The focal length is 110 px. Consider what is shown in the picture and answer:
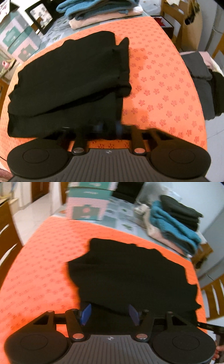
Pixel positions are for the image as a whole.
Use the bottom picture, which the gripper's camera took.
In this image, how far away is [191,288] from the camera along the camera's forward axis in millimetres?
352

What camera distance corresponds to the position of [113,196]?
71.7 centimetres

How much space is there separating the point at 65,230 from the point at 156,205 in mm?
470

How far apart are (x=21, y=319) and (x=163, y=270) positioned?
0.462 m

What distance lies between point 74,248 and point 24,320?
0.246 meters

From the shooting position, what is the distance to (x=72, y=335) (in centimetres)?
5.7

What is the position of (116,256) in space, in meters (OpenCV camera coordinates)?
(0.012, -0.048, 0.316)

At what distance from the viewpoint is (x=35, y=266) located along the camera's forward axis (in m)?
0.240

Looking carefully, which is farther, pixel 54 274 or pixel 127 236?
pixel 127 236

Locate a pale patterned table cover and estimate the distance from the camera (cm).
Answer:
(124,214), 55.4 cm

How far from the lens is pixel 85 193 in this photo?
12.26 inches

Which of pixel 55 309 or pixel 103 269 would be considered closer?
pixel 55 309

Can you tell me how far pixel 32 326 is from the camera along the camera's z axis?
0.054 metres

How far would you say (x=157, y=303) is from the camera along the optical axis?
282 millimetres

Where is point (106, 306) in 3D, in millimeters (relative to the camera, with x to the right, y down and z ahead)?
(-12, 75, 231)

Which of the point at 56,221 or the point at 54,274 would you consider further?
the point at 56,221

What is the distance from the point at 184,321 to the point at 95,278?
8.65 inches

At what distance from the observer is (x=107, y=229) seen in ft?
1.371
